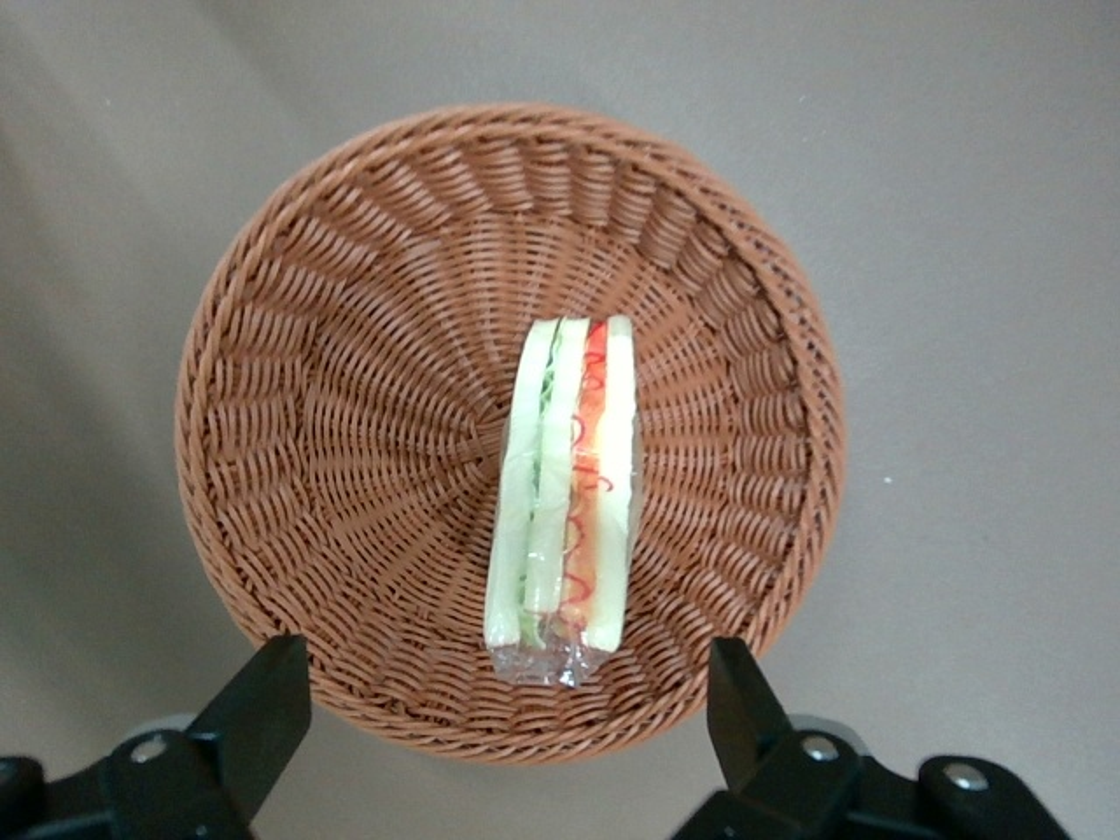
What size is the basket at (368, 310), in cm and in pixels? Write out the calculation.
Actual size ≈ 28.9 cm
Edge pixels: (177, 434), (842, 434)
Size in pixels = 842 − 177 = 665 px
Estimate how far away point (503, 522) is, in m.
0.249
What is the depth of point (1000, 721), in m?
0.367
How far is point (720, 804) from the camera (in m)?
0.085
